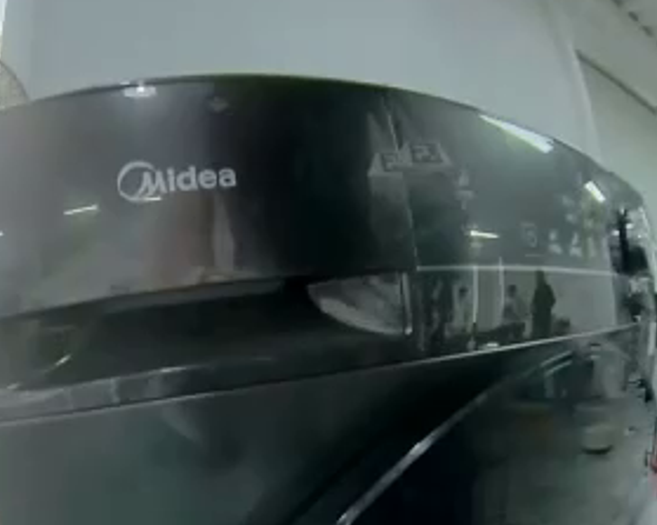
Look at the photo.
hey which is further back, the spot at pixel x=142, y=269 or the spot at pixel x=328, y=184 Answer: Farther: the spot at pixel x=328, y=184
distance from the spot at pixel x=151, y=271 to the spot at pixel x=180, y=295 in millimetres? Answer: Best guess: 14 millimetres.
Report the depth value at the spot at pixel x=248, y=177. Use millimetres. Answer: Looks like 148 millimetres.
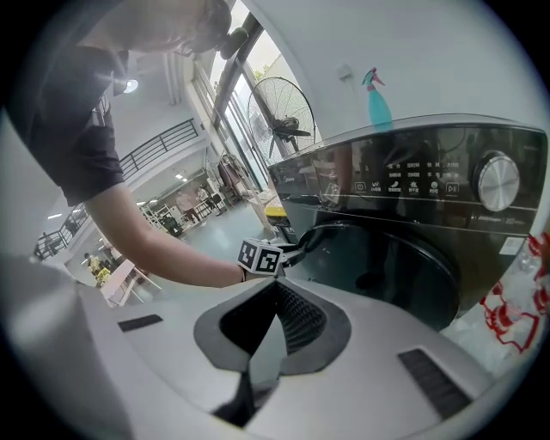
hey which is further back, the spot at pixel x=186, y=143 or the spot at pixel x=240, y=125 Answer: Farther: the spot at pixel x=186, y=143
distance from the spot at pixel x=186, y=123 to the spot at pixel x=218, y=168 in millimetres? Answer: Best guess: 2691 millimetres.
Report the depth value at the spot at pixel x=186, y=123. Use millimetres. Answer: Looks like 3627 millimetres.
